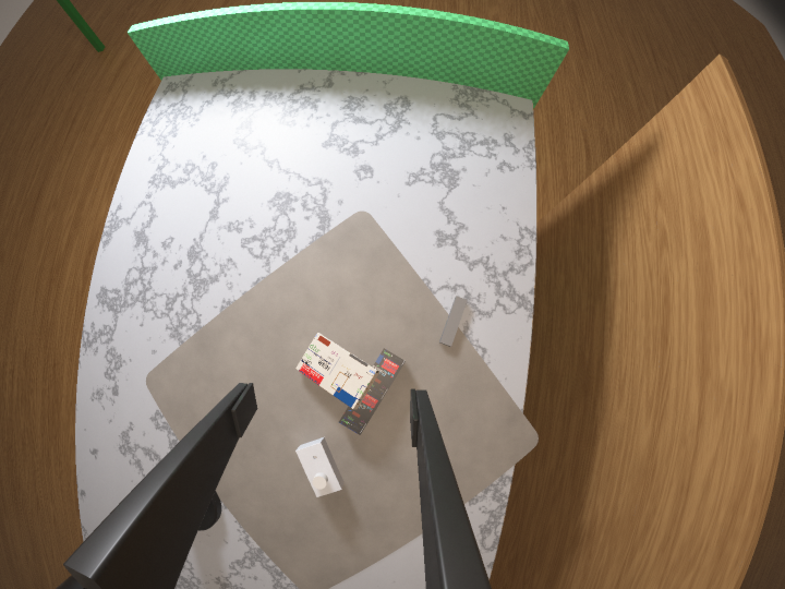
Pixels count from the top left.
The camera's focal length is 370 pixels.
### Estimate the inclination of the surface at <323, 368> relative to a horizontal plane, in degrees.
about 18 deg

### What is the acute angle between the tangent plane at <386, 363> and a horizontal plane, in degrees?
about 0 deg

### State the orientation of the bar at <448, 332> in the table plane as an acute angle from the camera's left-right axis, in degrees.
about 69 deg

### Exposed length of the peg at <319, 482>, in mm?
about 15 millimetres

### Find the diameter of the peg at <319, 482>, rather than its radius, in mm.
about 18 millimetres

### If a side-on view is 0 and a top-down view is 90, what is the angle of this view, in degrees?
about 81 deg

